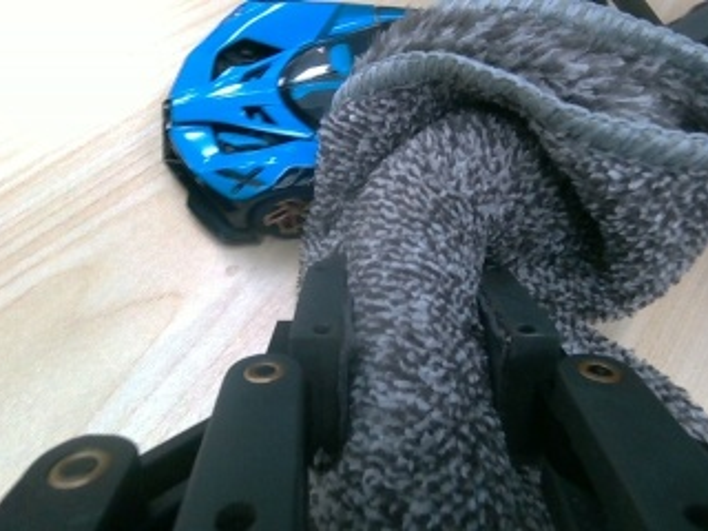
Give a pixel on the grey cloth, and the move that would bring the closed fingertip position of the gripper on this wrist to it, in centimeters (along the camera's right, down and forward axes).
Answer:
[509,200], offset (1.6, -1.9, -3.0)

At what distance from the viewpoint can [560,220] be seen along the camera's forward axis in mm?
86

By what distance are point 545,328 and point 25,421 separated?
0.356ft

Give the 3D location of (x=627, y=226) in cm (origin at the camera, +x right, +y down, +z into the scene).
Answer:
(4.4, -0.6, 7.7)

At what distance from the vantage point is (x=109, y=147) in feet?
0.453

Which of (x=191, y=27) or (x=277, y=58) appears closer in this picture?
(x=277, y=58)

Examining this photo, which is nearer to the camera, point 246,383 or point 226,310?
point 246,383

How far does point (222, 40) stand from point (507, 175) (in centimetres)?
9.7

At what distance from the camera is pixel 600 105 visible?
77mm

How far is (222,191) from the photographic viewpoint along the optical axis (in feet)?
0.398

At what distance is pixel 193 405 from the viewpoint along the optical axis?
0.364 ft

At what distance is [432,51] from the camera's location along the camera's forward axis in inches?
3.21

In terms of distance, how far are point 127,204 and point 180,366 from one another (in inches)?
1.89

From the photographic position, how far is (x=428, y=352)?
67mm

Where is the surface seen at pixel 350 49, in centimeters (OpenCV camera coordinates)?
(-0.1, -6.0, 13.2)

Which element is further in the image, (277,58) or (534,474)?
(277,58)

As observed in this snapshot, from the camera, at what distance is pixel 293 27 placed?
135mm

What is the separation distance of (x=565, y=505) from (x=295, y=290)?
82 millimetres
